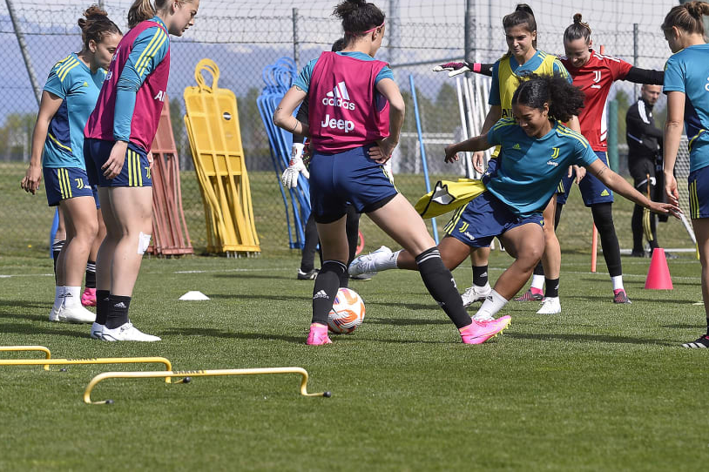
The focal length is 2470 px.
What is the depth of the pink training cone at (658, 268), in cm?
2045.3
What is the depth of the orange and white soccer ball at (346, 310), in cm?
1342.2
